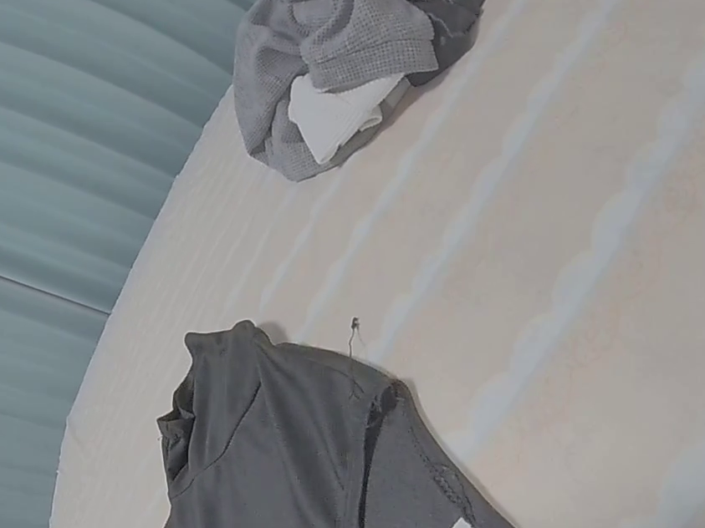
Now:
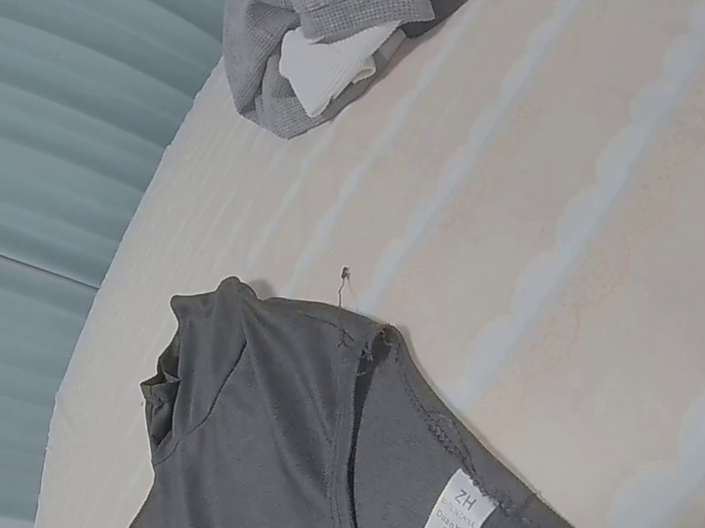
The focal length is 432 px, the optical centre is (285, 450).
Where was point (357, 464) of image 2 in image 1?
[368, 508]
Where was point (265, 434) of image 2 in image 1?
[280, 475]
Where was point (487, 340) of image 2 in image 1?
[488, 397]
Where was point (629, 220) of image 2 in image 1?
[619, 287]
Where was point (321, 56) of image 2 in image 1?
[329, 105]
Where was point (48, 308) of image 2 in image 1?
[58, 332]
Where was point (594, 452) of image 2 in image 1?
[582, 506]
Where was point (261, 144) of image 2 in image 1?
[271, 184]
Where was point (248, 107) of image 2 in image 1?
[258, 149]
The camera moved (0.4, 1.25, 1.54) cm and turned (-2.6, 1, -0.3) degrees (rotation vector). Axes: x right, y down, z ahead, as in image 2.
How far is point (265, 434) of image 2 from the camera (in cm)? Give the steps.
In image 1: (280, 475)
Lens distortion: small
Without the rotation = (280, 475) rotated by (2.6, -1, 0.3) degrees = (272, 455)
Disparity in y = 455 − 434 = 21 px
Pixels from centre = 455 − 450 = 5 px
Depth = (focal length × move down − pixels from centre × move ahead) ÷ disparity = (432 × 1.25 − 5 × 1.54) ÷ 21 = (540 − 7.7) ÷ 21 = 532.3 ÷ 21 = 25.3 cm
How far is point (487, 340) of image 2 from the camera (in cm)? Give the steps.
In image 1: (488, 397)
Lens distortion: too large to triangulate
Depth ≈ 15.0 cm
